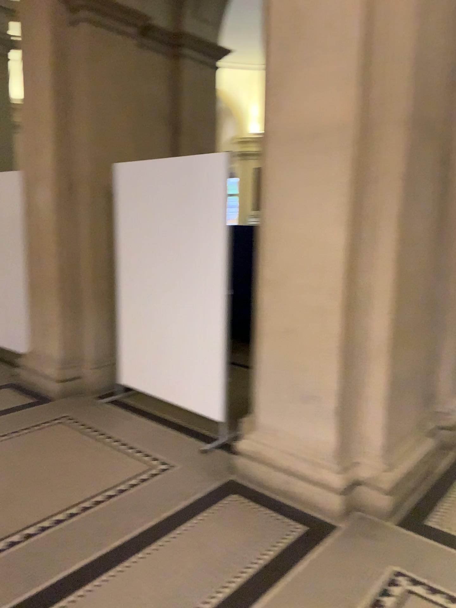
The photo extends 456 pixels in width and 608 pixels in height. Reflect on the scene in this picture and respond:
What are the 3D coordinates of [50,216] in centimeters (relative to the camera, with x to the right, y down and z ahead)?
(-150, -72, 424)

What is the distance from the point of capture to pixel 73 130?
4090 millimetres

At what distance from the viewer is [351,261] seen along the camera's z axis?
8.43ft

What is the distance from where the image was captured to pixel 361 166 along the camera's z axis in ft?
8.19

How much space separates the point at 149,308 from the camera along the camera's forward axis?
3.88 m

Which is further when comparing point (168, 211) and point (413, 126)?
point (168, 211)

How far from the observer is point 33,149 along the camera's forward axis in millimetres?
4219

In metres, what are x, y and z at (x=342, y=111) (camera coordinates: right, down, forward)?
(0.54, -0.92, 2.42)

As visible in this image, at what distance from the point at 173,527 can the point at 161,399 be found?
1497 millimetres

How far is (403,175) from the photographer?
8.09 feet

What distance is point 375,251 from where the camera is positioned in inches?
101

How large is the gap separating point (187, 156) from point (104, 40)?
144 cm

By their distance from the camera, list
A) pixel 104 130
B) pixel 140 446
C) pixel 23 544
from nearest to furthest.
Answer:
pixel 23 544, pixel 140 446, pixel 104 130

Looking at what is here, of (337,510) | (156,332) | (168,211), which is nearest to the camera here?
(337,510)

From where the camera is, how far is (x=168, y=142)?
4836 millimetres

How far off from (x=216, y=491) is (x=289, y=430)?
54 cm

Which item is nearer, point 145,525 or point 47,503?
point 145,525

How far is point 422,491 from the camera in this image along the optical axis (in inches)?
110

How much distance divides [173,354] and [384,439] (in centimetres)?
168

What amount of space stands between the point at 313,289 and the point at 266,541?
125 centimetres

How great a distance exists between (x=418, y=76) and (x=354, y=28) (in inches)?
14.9

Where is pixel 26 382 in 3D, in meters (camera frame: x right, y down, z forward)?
(-1.74, 0.69, 4.33)
